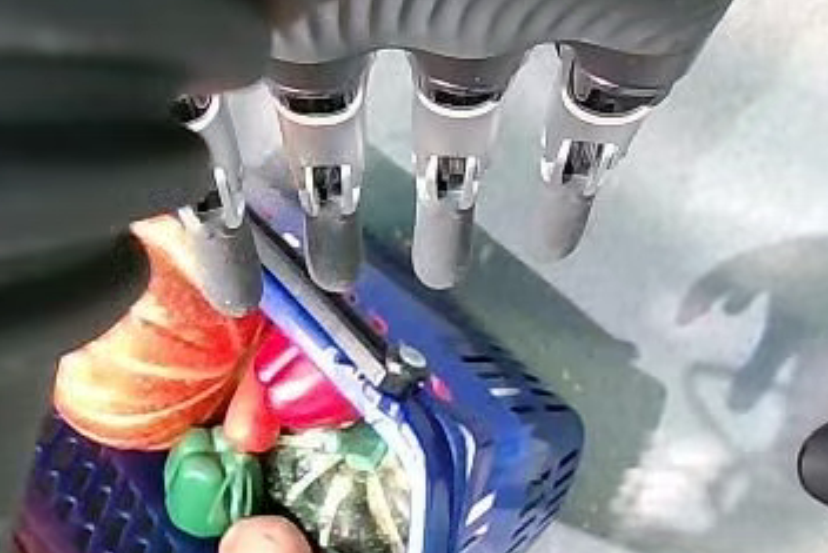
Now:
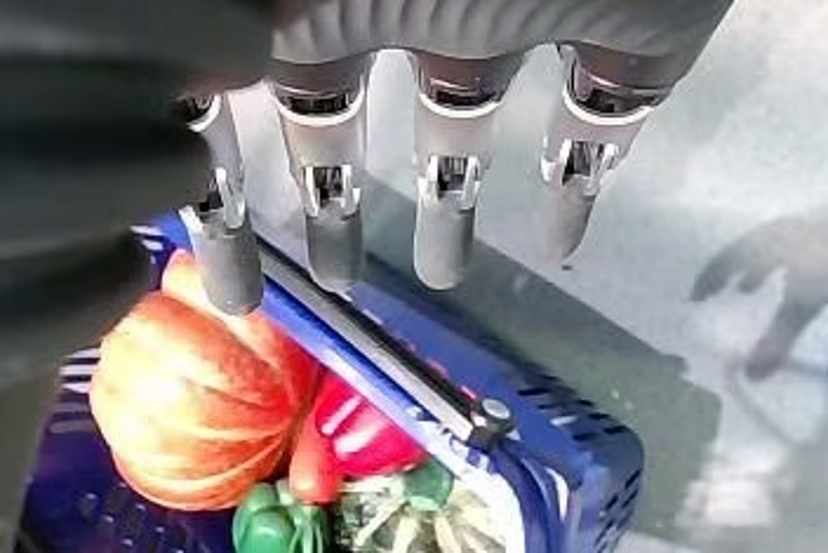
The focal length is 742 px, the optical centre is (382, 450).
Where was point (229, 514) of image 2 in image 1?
[162, 456]
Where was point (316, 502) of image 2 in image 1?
[250, 451]
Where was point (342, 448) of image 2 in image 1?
[278, 397]
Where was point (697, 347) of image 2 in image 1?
[649, 333]
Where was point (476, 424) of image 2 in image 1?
[389, 371]
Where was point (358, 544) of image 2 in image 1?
[290, 499]
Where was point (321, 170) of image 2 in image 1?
on the gripper
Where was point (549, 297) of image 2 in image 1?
[511, 270]
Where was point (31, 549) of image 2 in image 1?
out of view
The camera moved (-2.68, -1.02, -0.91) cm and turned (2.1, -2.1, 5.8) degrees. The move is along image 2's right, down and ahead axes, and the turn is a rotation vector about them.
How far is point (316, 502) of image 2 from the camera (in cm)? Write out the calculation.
In image 1: (250, 451)
Lens distortion: small
With the camera's turn undone = (250, 451) rotated by (-2.1, 2.1, -5.8) degrees = (280, 490)
Disparity in x = 280 - 316 = -36 px
Pixels from centre = 280 - 382 = -102 px
Depth = (focal length × move right - pixels from centre × move ahead) / disparity = (742 × (-2.68) - (-102) × (-0.91)) / (-36) = (-1988.56 - 92.82) / (-36) = -2081.38 / (-36) = 57.8 cm
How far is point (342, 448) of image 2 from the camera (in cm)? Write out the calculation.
In image 1: (278, 397)
Lens distortion: small
With the camera's turn undone = (278, 397) rotated by (-2.1, 2.1, -5.8) degrees = (302, 434)
Disparity in x = 302 - 342 = -40 px
Pixels from centre = 302 - 382 = -80 px
Depth = (focal length × move right - pixels from centre × move ahead) / disparity = (742 × (-2.68) - (-80) × (-0.91)) / (-40) = (-1988.56 - 72.8) / (-40) = -2061.36 / (-40) = 51.5 cm
